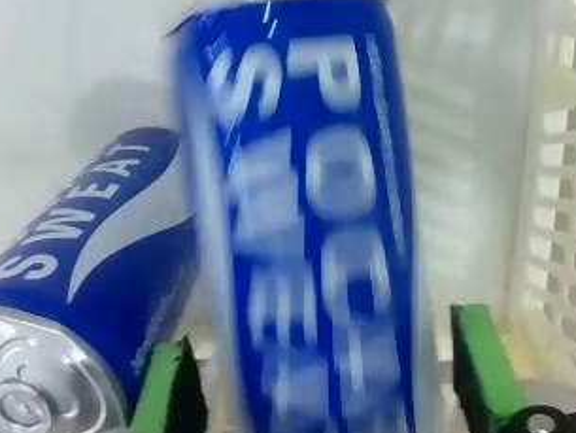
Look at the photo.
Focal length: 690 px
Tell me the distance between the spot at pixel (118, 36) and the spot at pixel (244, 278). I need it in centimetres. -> approximately 13.6 cm
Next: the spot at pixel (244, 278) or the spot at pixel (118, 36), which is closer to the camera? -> the spot at pixel (244, 278)
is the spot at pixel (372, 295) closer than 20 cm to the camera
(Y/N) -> Y
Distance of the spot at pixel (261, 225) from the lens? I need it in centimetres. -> approximately 13.6 cm
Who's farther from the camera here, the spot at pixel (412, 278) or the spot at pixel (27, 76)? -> the spot at pixel (27, 76)
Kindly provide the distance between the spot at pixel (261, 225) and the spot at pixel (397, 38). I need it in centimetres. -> approximately 12.4 cm
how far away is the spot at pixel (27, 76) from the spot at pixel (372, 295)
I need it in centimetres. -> approximately 17.3 cm
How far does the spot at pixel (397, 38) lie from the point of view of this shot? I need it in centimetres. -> approximately 23.4 cm
